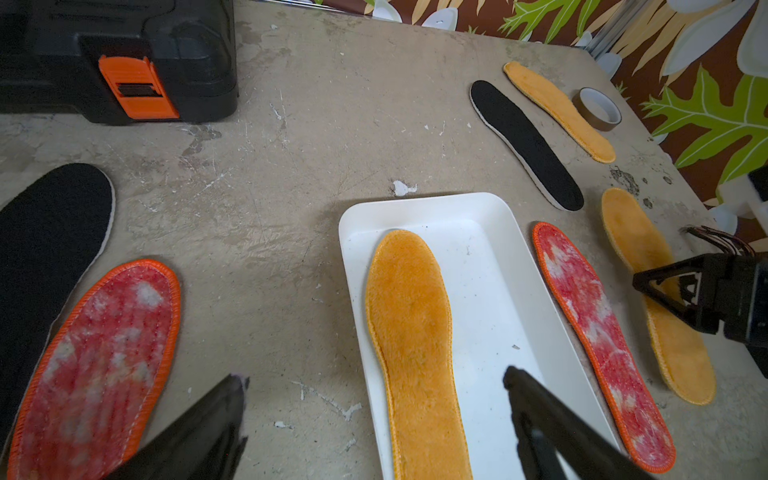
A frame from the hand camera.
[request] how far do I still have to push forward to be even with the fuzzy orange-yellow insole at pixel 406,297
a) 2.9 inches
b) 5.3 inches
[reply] b
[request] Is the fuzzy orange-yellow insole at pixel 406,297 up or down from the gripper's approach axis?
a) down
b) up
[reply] a
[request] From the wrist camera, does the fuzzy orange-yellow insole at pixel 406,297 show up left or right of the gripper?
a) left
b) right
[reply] b
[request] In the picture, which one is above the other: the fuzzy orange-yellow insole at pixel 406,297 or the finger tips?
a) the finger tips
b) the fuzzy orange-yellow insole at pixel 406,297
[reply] b
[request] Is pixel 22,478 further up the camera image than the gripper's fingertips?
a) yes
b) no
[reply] b
